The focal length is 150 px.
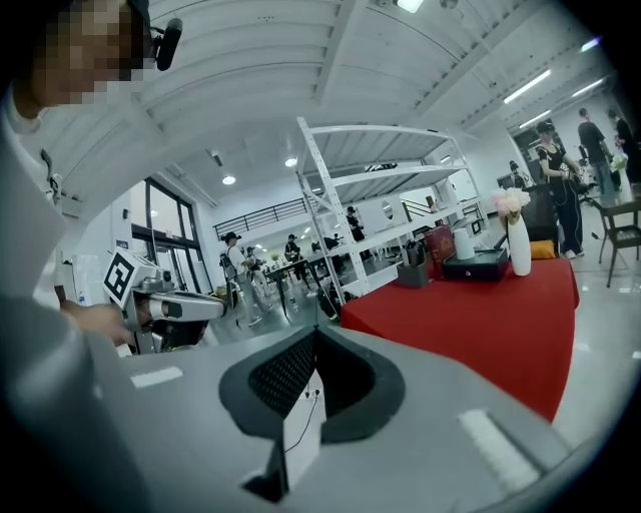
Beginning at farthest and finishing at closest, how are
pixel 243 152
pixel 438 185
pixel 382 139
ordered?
pixel 243 152, pixel 438 185, pixel 382 139

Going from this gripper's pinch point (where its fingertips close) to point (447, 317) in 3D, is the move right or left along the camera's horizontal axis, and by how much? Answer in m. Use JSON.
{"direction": "right", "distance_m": 0.388}

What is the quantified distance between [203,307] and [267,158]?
6185 mm

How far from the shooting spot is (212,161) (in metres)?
4.017

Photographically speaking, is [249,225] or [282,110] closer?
[282,110]

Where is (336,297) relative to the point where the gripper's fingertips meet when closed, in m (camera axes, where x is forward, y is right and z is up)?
(1.588, 0.219, -0.481)

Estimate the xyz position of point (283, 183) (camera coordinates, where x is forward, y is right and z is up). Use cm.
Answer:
(647.5, -152.5, 303.5)

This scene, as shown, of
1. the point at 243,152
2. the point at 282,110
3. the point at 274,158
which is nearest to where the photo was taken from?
the point at 282,110

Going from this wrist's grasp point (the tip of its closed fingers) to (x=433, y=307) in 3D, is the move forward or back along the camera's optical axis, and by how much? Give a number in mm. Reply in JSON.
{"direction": "forward", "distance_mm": 318}

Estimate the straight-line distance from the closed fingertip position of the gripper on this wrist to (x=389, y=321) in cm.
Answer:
48.4

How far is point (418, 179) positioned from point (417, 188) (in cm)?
44.8

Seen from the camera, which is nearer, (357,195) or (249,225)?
(357,195)

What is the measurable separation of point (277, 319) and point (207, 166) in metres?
5.349

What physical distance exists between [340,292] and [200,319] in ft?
4.387

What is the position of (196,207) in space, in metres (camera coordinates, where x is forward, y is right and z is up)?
(5.299, -5.103, 1.810)

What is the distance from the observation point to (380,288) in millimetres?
813

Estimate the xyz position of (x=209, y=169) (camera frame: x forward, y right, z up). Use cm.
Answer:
(429.4, -378.0, 284.0)

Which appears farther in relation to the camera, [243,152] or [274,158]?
[274,158]

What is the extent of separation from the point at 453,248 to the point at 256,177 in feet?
22.969

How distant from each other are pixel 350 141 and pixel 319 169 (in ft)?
1.914

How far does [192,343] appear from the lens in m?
0.180

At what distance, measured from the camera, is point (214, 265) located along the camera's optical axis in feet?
18.412

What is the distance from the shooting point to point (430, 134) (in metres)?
1.163

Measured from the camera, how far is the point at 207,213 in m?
6.018

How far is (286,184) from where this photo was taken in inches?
255.30

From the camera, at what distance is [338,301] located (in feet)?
5.490

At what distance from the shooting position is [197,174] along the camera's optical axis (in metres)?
4.212
